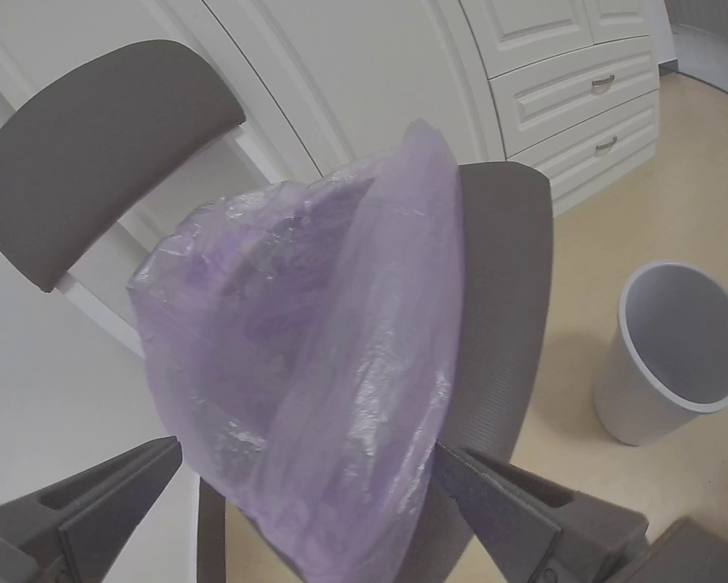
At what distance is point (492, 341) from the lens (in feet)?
0.52

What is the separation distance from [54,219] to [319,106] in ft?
1.44

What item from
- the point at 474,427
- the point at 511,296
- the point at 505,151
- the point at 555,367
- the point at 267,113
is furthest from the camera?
the point at 505,151

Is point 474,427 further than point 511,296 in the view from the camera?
No

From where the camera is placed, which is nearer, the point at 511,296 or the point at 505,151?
the point at 511,296

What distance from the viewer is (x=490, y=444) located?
12.4 cm

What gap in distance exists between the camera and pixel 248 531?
476 millimetres

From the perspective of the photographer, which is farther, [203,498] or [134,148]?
[203,498]

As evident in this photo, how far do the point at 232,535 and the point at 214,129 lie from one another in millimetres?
858

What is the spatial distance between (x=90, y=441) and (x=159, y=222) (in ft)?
1.54

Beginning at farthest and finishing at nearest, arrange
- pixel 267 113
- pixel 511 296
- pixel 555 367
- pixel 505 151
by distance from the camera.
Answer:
pixel 505 151 > pixel 555 367 > pixel 267 113 > pixel 511 296

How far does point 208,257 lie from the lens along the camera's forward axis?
22.5 cm

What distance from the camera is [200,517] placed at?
1.472 feet

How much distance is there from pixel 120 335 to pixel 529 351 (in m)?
0.42

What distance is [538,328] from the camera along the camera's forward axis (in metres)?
0.16

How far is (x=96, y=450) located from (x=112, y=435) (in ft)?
0.17

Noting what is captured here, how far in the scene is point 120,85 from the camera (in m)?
0.22

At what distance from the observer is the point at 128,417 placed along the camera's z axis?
1.415 feet

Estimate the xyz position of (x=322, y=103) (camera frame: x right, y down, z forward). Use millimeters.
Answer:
(-60, -331, 431)

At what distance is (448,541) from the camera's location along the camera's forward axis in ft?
0.33

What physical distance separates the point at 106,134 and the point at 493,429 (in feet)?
1.50

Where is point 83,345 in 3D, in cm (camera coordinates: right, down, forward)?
(-59.7, 11.2, 39.6)

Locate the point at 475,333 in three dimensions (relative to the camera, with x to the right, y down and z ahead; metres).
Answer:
(0.068, 0.024, 0.166)
